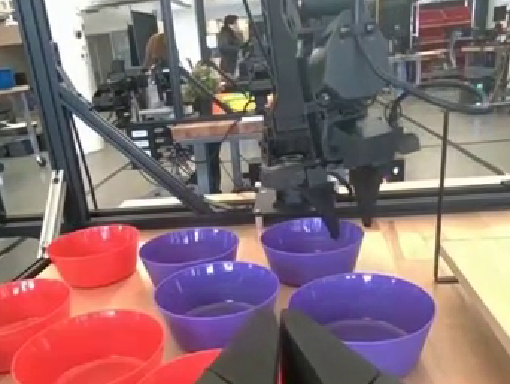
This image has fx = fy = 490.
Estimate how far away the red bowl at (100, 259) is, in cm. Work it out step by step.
Physical size ≈ 11.8 cm
Edges: (54, 264), (136, 250)
Apparent size = √((136 - 54)² + (264 - 250)²) = 83 px
Distance = focal length × physical size / apparent size = 490 × 11.8 / 83 = 69.7 cm
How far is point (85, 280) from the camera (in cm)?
70.3
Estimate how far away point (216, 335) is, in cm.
49.9
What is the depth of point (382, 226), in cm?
82.3
